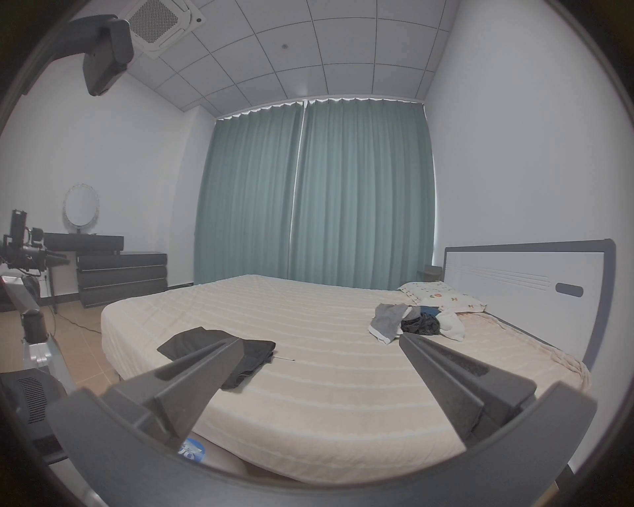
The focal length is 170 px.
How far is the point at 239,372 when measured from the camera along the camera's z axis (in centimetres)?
36.7

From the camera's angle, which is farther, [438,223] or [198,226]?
[198,226]

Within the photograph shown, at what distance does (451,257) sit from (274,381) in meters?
1.642

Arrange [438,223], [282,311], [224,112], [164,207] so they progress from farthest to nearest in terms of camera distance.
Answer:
[224,112]
[164,207]
[438,223]
[282,311]

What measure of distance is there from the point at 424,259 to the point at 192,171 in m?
3.409

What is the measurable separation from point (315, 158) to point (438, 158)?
1.480 metres

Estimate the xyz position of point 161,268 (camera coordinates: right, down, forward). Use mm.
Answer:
(-2103, 195, 1826)

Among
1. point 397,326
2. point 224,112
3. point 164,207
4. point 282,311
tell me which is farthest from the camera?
point 224,112

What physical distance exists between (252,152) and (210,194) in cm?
89.4

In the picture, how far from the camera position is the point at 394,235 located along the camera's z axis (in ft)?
5.991

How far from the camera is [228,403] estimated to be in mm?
277

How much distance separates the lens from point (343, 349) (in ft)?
1.820

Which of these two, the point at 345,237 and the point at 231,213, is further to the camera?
the point at 231,213

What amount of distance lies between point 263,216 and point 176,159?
165.8cm

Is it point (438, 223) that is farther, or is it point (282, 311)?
point (438, 223)

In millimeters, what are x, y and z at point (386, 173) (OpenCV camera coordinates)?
(814, -939, 1817)

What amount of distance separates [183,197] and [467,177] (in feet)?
10.988

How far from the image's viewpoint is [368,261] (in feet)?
6.200

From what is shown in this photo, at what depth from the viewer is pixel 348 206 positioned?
1918 mm

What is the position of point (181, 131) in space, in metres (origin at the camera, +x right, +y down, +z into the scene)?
(-2.115, -1.910, 1.867)

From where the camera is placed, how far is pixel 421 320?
66.0 centimetres

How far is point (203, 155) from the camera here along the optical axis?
87.90 inches

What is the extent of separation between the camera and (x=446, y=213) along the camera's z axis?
1.458m
